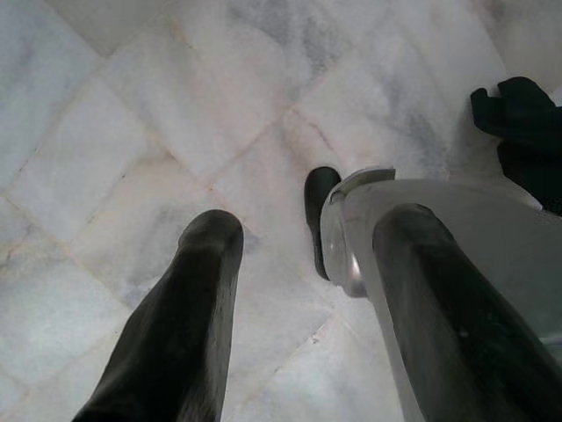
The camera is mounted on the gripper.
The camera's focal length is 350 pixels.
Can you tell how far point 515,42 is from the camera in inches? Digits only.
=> 22.5
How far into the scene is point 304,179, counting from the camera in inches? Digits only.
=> 22.7
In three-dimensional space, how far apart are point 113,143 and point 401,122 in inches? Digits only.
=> 18.6
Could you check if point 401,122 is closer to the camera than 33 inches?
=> yes
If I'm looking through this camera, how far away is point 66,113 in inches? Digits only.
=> 22.0
